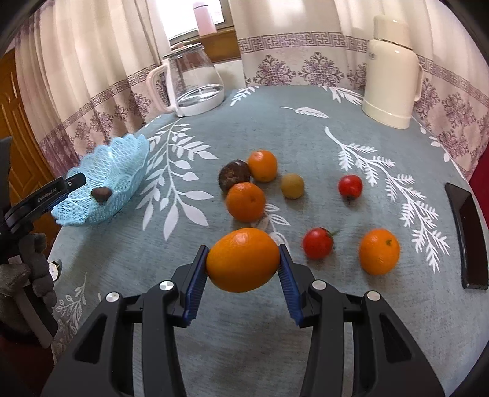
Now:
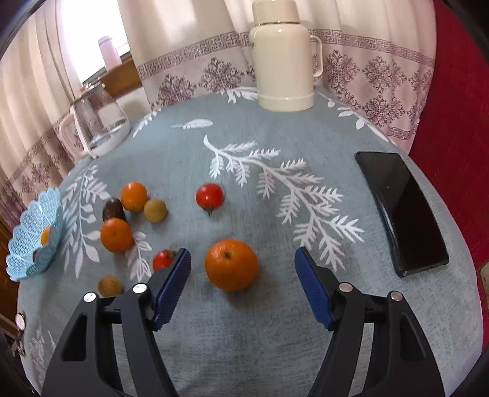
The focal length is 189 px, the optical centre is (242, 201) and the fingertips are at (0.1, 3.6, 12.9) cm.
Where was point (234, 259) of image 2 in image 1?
[393, 247]
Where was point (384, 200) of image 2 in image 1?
[461, 226]
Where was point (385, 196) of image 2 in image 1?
[463, 224]
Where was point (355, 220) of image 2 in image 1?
[445, 237]
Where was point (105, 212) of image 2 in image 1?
[227, 174]
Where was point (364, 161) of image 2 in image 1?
[449, 190]
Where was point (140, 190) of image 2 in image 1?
[274, 161]
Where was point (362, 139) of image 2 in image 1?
[447, 171]
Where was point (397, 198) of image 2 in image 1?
[468, 228]
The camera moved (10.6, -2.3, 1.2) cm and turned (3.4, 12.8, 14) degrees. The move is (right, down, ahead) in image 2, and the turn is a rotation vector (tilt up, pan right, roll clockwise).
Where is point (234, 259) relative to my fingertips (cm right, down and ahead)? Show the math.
Same point in image 1: (393, 247)
Lens distortion: too large to triangulate
Estimated depth ≈ 12.4 cm
Right of the camera ≈ -0.6 cm
Down from the camera ≈ 4.0 cm
From the fingertips = (right, down, depth) - fingertips = (-0.6, 4.0, 12.4) - (0.1, 3.6, 12.9) = (-0.7, 0.4, -0.5) cm
If I closed now, would that point be between the fingertips? yes
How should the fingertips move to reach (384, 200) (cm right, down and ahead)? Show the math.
Same point in image 1: (461, 226)
Lens distortion: too large to triangulate
Estimated depth ≈ 15.5 cm
Right of the camera ≈ 14.6 cm
Down from the camera ≈ -0.1 cm
From the fingertips = (right, down, depth) - fingertips = (14.6, -0.1, 15.5) - (0.1, 3.6, 12.9) = (14.5, -3.7, 2.6) cm
If I closed now, would that point be between the fingertips? no
